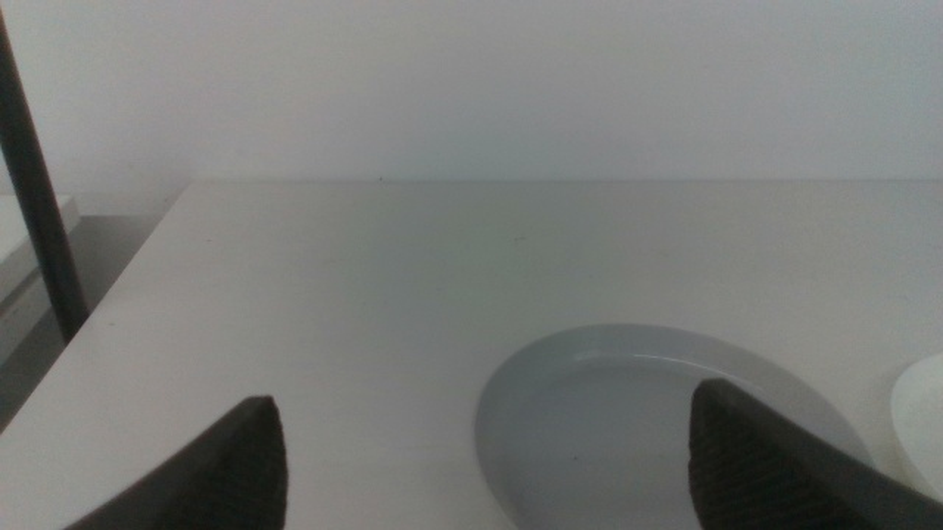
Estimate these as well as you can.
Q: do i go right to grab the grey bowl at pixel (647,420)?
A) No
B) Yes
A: B
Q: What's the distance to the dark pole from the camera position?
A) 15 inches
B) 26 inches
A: A
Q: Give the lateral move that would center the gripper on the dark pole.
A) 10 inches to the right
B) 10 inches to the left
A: B
